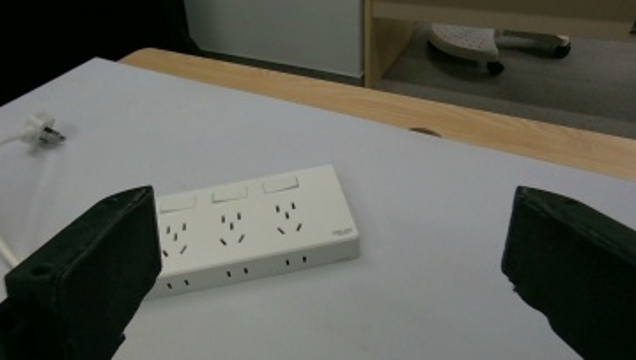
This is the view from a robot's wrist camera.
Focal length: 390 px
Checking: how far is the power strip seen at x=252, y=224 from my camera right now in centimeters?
29.6 cm
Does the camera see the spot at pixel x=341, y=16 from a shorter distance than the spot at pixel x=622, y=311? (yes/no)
no
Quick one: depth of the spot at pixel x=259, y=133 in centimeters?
42.7 cm
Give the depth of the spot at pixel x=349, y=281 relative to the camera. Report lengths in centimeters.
28.2 cm
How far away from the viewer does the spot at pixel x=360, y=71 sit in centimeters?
163.6 cm
